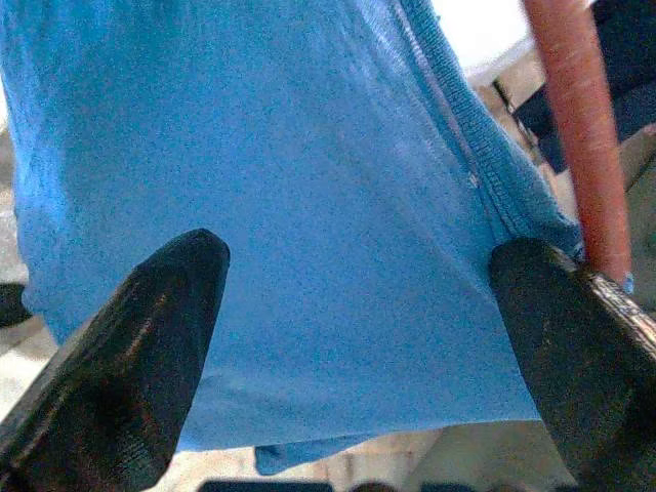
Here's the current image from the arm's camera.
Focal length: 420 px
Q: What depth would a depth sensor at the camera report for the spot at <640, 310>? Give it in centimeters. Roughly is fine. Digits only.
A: 6
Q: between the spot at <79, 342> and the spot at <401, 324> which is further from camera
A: spot at <401, 324>
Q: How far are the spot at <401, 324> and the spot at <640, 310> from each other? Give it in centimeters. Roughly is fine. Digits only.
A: 7
